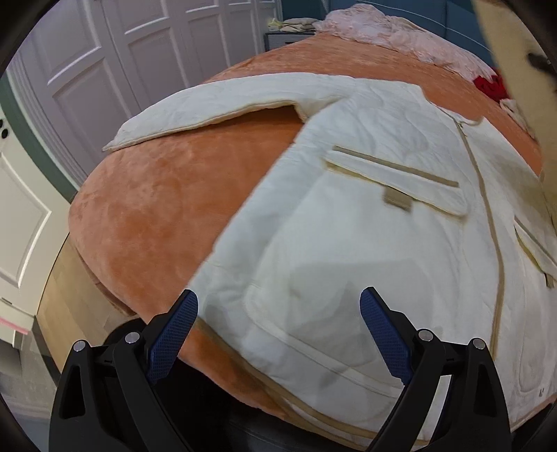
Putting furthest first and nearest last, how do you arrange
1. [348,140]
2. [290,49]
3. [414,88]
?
1. [290,49]
2. [414,88]
3. [348,140]

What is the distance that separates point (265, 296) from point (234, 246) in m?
0.04

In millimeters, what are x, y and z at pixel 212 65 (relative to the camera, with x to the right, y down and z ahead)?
(-429, -1072, 1021)

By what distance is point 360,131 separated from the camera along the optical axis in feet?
0.74

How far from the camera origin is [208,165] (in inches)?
9.20

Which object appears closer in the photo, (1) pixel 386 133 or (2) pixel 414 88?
(1) pixel 386 133

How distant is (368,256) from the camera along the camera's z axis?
5.51 inches

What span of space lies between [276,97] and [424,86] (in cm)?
52.9

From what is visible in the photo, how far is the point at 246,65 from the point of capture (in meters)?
0.47

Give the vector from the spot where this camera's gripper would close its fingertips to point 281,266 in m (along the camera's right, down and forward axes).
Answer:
(0.001, -0.013, 0.010)

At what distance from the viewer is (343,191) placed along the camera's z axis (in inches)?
6.78

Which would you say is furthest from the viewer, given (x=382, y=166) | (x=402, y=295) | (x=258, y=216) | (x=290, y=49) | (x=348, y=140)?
(x=290, y=49)

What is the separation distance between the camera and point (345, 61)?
495 mm

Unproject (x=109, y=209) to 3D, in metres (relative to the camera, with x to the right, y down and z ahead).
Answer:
(-0.217, -0.031, 0.211)

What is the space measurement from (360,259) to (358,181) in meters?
0.08

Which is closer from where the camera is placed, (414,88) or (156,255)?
(156,255)

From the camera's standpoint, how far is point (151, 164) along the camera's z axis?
24.5 cm

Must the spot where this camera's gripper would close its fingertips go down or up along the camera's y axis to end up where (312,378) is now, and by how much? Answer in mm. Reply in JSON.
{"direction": "down", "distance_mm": 54}

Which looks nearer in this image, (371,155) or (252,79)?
(371,155)

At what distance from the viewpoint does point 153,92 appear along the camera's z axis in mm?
774

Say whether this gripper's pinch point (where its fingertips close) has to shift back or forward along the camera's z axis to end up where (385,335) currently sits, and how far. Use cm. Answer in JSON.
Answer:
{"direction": "back", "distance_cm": 5.1}

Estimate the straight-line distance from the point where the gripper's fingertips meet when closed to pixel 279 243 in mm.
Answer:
33

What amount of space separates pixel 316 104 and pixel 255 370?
0.984 feet

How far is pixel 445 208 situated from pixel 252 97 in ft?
0.92

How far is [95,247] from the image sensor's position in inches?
7.37

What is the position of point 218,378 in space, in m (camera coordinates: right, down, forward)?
(-0.045, 0.106, 0.127)

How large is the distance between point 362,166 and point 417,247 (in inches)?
3.64
